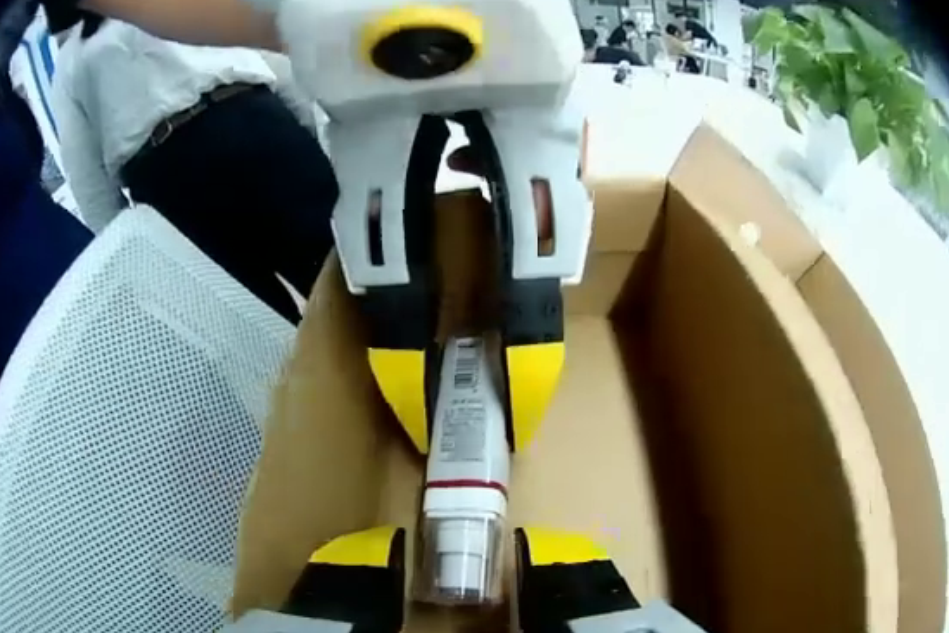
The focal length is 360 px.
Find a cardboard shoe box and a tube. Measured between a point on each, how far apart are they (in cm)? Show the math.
Cardboard shoe box: pixel (709, 443), depth ≈ 12.0 cm
Tube: pixel (467, 453), depth ≈ 12.7 cm
Gap across the image ≈ 9.9 cm
Depth gap = 12.7 − 12.0 = 0.7 cm
Distance = √(gap across the image² + depth gap²) = √(9.9² + 0.7²) = 9.9 cm
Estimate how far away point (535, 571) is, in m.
0.076
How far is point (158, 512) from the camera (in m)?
0.150
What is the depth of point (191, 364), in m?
0.189
